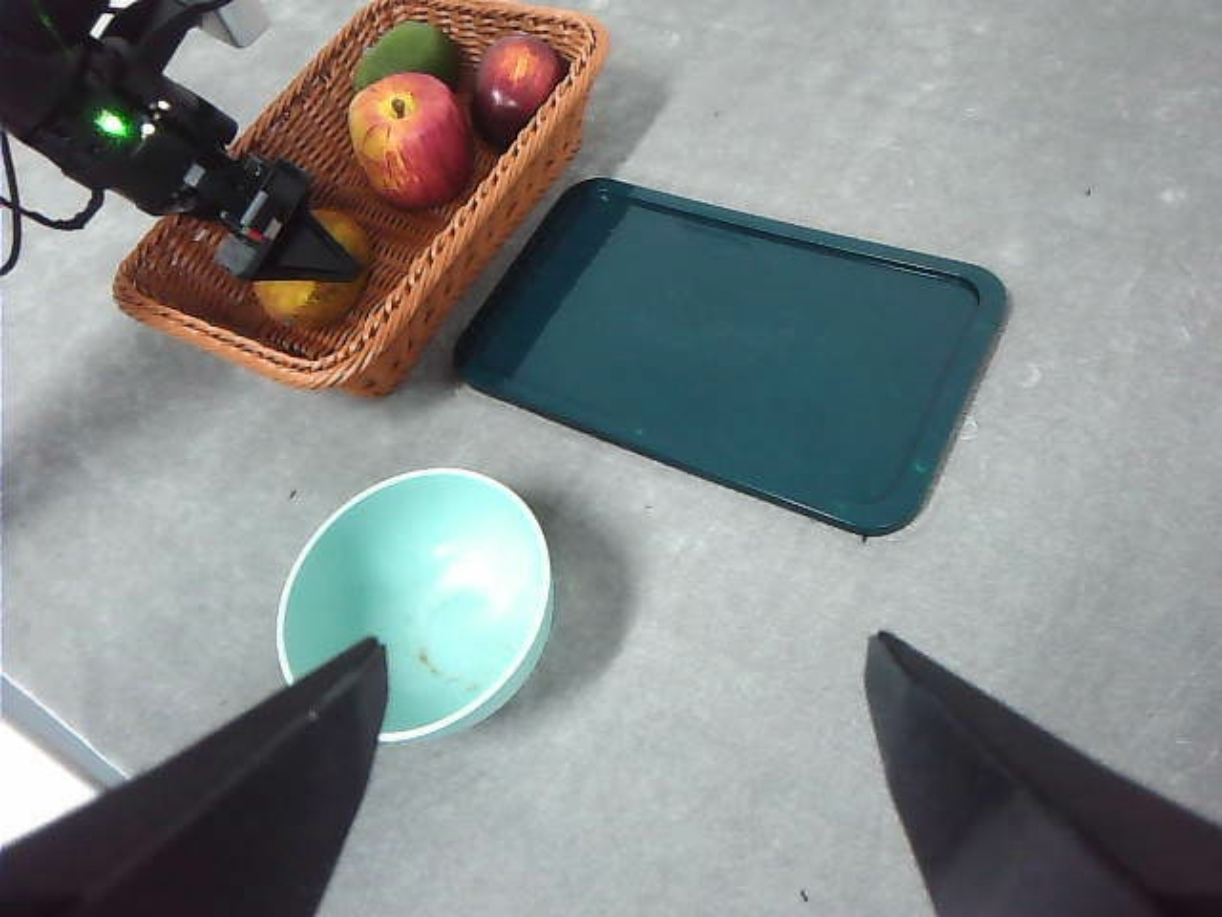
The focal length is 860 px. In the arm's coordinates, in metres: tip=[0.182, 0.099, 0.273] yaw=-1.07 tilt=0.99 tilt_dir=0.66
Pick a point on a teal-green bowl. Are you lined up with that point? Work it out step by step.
Teal-green bowl: at (419, 598)
Going straight down, the gripper lands at: (782, 902)
Error right in the picture ≈ -0.161 m
Error up in the picture ≈ 0.134 m
Picture right, in the arm's axes = (cos(yaw), sin(yaw)) = (cos(-1.07), sin(-1.07)) = (0.480, -0.877)
Picture up, in the arm's axes = (-sin(yaw), cos(yaw)) = (0.877, 0.480)
Move = error right × picture right + error up × picture up = -0.161 × (0.480, -0.877) + 0.134 × (0.877, 0.480) = (0.040, 0.206) m
New position = tip + move = (0.182, 0.099) + (0.040, 0.206) = (0.222, 0.305) m
Length of the move = √(0.040² + 0.206²) = 0.210 m
Lined up (within 0.02 m)? 0.210 ≥ 0.02, so no
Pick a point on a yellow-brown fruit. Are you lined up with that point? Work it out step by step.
Yellow-brown fruit: at (314, 285)
Going straight down, the gripper lands at: (782, 902)
Error right in the picture ≈ -0.225 m
Error up in the picture ≈ 0.307 m
Picture right, in the arm's axes = (cos(yaw), sin(yaw)) = (cos(-1.07), sin(-1.07)) = (0.480, -0.877)
Picture up, in the arm's axes = (-sin(yaw), cos(yaw)) = (0.877, 0.480)
Move = error right × picture right + error up × picture up = -0.225 × (0.480, -0.877) + 0.307 × (0.877, 0.480) = (0.161, 0.345) m
New position = tip + move = (0.182, 0.099) + (0.161, 0.345) = (0.343, 0.444) m
Length of the move = √(0.161² + 0.345²) = 0.381 m
Lined up (within 0.02 m)? 0.381 ≥ 0.02, so no
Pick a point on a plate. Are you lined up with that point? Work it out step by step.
Plate: at (737, 346)
Going straight down, the gripper lands at: (782, 902)
Error right in the picture ≈ 0.004 m
Error up in the picture ≈ 0.260 m
Picture right, in the arm's axes = (cos(yaw), sin(yaw)) = (cos(-1.07), sin(-1.07)) = (0.480, -0.877)
Picture up, in the arm's axes = (-sin(yaw), cos(yaw)) = (0.877, 0.480)
Move = error right × picture right + error up × picture up = 0.004 × (0.480, -0.877) + 0.260 × (0.877, 0.480) = (0.230, 0.121) m
New position = tip + move = (0.182, 0.099) + (0.230, 0.121) = (0.412, 0.220) m
Length of the move = √(0.230² + 0.121²) = 0.260 m
Lined up (within 0.02 m)? 0.260 ≥ 0.02, so no
